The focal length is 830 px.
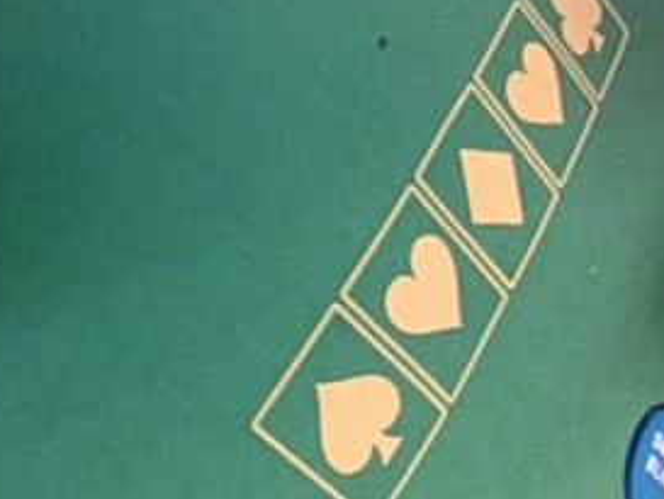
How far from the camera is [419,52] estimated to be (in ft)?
0.85

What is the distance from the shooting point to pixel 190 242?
0.688ft

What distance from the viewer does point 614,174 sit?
1.035 feet

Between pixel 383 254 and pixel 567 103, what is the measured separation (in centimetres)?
10.8

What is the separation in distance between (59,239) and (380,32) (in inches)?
4.72

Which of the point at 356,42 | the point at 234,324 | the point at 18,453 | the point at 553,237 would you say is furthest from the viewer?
the point at 553,237

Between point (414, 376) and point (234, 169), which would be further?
point (414, 376)

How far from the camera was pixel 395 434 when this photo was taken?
24.5cm

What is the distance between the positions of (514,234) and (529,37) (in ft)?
0.24

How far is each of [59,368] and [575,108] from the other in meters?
0.21

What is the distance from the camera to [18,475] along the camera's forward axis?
0.18m

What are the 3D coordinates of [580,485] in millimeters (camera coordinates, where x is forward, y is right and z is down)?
(296, 95, 87)

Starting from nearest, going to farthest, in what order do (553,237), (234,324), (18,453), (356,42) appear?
(18,453) → (234,324) → (356,42) → (553,237)

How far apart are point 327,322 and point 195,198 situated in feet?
0.17

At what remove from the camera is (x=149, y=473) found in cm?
20.0

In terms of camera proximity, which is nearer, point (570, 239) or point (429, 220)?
point (429, 220)

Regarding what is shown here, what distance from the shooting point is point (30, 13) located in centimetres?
18.8

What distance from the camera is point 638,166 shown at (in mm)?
326

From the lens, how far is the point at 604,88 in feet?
1.04

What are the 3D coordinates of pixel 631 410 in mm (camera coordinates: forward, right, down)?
(316, 121, 64)

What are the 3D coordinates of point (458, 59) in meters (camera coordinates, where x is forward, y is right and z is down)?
(0.269, 0.043, -0.062)

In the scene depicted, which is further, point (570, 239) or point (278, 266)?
point (570, 239)

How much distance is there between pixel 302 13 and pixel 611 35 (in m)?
0.15
